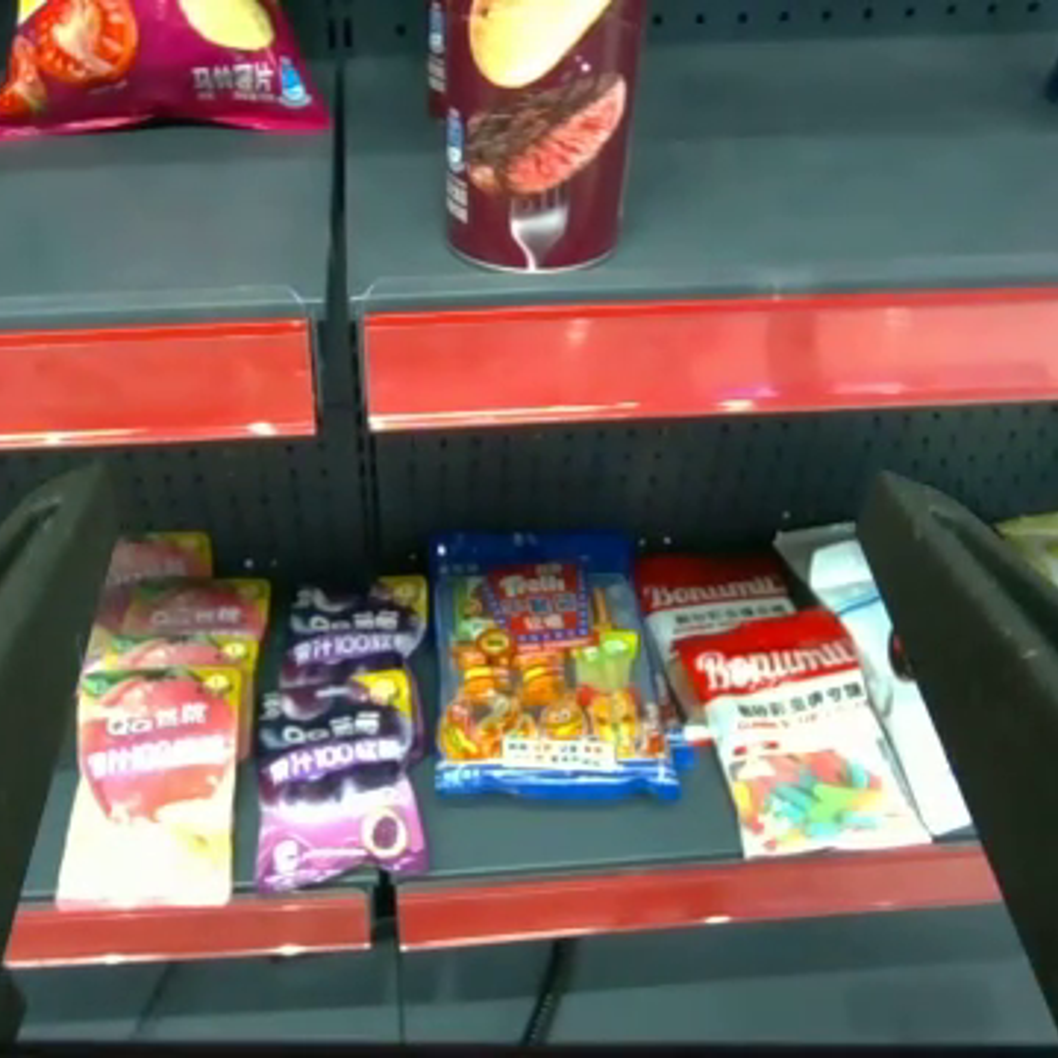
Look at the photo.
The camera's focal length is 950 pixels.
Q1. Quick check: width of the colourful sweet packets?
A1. 15.4 cm

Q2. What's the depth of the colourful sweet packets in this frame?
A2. 69.0 cm

